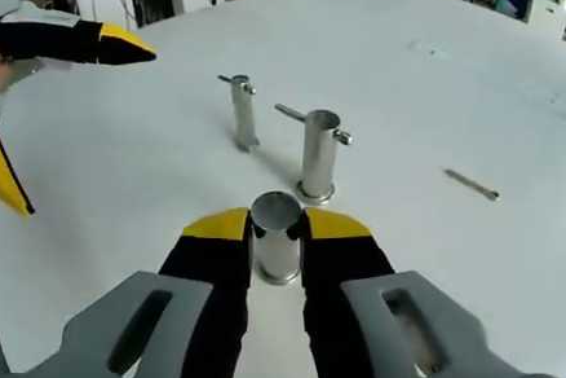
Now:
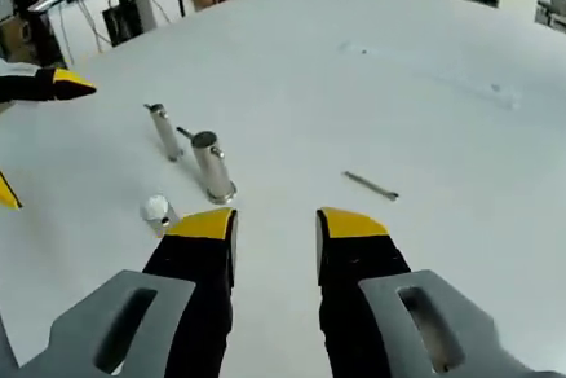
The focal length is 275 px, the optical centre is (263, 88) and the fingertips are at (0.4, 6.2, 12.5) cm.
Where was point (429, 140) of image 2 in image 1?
[510, 142]
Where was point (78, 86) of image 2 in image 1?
[132, 47]
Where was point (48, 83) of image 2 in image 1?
[91, 39]
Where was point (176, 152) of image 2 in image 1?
[249, 140]
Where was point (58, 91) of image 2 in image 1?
[103, 52]
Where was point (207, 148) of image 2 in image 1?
[328, 131]
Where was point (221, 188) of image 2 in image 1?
[320, 186]
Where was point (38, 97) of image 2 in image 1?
[73, 57]
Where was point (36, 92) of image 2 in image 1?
[72, 51]
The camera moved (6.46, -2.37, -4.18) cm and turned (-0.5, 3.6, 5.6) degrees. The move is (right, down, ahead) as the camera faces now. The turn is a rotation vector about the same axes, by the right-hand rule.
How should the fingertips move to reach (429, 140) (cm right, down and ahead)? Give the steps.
In image 1: (510, 142)
Lens distortion: too large to triangulate
Estimated depth ≈ 24.1 cm
Right of the camera ≈ 17.0 cm
Down from the camera ≈ 5.4 cm
Offset = (right, down, depth) - fingertips = (17.0, 5.4, 24.1) - (0.4, 6.2, 12.5) = (16.6, -0.8, 11.6) cm
Between the fingers? no
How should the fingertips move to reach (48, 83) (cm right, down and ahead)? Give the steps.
In image 1: (91, 39)
Lens distortion: too large to triangulate
Estimated depth ≈ 20.5 cm
Right of the camera ≈ -20.8 cm
Down from the camera ≈ -0.4 cm
Offset = (right, down, depth) - fingertips = (-20.8, -0.4, 20.5) - (0.4, 6.2, 12.5) = (-21.2, -6.6, 8.0) cm
Between the fingers? no
